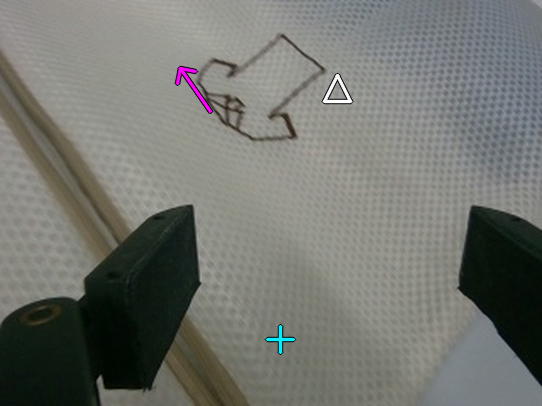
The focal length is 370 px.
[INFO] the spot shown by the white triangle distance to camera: 193 millimeters
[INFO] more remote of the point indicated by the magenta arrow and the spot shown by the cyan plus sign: the point indicated by the magenta arrow
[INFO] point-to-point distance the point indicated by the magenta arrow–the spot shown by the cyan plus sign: 141 millimeters
